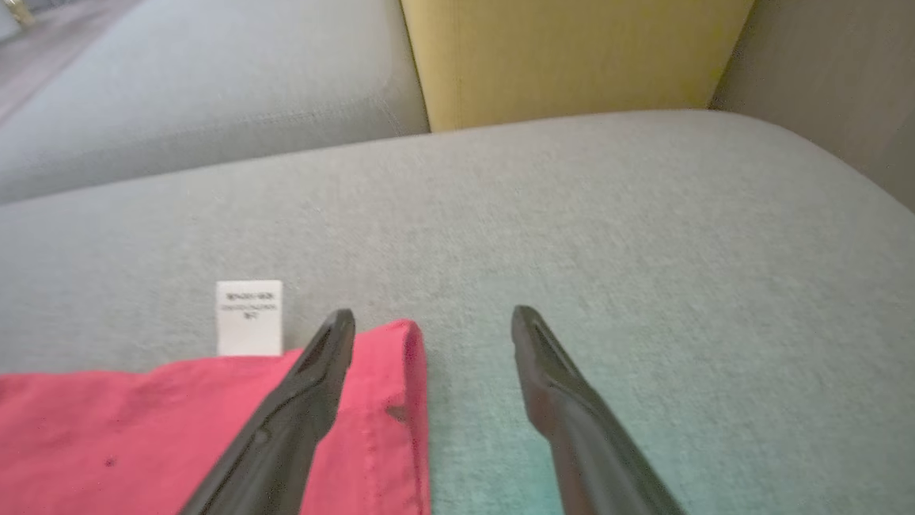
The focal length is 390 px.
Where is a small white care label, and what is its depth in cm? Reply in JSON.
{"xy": [248, 299], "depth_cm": 16.4}
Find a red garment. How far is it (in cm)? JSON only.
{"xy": [69, 458], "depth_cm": 13.8}
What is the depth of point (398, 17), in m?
0.623
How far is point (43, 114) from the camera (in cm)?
45.1
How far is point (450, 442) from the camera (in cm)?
14.1
